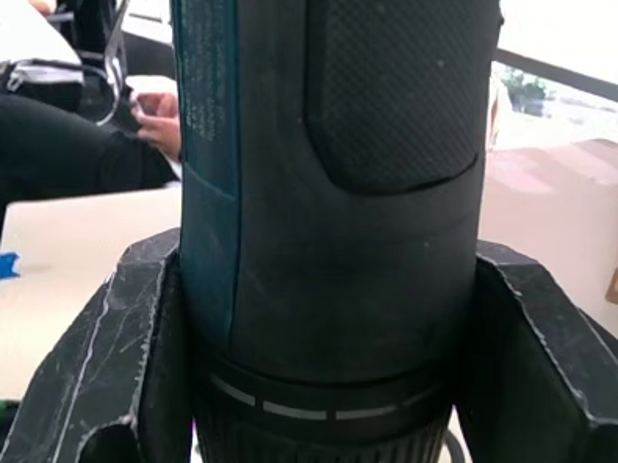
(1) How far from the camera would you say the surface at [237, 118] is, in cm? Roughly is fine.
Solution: 6
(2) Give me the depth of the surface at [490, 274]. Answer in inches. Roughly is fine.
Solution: 3
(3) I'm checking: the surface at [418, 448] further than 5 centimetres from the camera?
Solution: Yes.
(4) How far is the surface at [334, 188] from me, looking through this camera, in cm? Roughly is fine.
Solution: 6
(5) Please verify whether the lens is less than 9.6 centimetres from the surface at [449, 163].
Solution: Yes.
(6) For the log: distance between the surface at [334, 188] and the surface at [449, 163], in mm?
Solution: 13
